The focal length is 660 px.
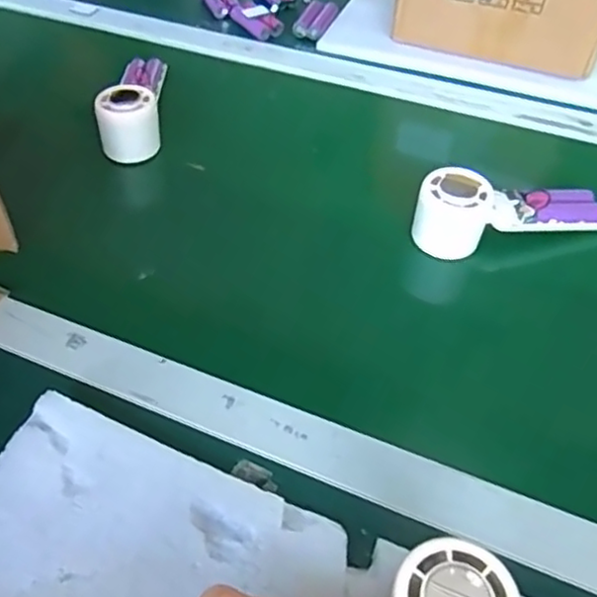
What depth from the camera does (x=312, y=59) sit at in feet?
2.452

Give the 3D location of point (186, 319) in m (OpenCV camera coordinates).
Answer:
(-0.166, 0.031, 0.969)

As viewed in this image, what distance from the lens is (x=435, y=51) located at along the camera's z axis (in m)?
0.743

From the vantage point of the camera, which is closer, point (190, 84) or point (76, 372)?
point (76, 372)

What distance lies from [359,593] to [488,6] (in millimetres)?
588

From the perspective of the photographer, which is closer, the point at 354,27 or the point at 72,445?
the point at 72,445

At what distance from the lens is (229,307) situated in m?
0.972

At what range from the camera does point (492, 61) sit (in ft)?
2.371

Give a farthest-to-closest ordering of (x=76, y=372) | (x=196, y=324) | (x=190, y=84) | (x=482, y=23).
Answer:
(x=196, y=324) → (x=190, y=84) → (x=482, y=23) → (x=76, y=372)

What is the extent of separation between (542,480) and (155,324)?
1.879ft

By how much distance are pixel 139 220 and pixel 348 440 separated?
1.987 feet

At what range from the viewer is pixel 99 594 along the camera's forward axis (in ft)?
1.178

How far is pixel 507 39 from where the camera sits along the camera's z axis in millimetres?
709

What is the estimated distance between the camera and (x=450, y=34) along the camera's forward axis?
2.379 ft

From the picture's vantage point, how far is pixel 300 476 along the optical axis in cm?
42.6

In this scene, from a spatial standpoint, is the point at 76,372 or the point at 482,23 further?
the point at 482,23

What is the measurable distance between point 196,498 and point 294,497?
0.060m

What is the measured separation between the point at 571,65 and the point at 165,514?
2.007ft

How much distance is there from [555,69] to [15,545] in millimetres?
674

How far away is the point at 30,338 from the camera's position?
47.4cm

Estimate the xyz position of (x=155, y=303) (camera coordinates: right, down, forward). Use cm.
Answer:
(-21.1, 0.8, 96.8)

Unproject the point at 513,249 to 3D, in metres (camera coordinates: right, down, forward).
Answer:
(0.182, -0.042, 0.580)

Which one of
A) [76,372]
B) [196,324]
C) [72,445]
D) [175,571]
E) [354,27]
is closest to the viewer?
[175,571]
